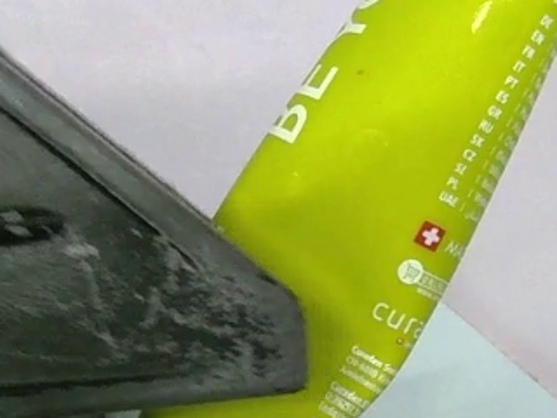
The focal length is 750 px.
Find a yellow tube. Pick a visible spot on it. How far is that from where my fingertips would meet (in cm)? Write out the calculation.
Where the fingertips would meet: pixel (203, 405), depth ≈ 14.9 cm
Yellow tube: pixel (366, 183), depth ≈ 10.0 cm
Ahead = object depth − fingertip depth = 10.0 − 14.9 = -4.9 cm
Right of the fingertips ≈ 2.2 cm
Down from the fingertips ≈ -3.5 cm
Distance = √(ahead² + right² + down²) = √((-4.9)² + 2.2² + (-3.5)²) = 6.4 cm
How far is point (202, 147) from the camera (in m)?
0.693
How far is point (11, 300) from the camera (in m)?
0.084
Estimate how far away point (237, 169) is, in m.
0.731
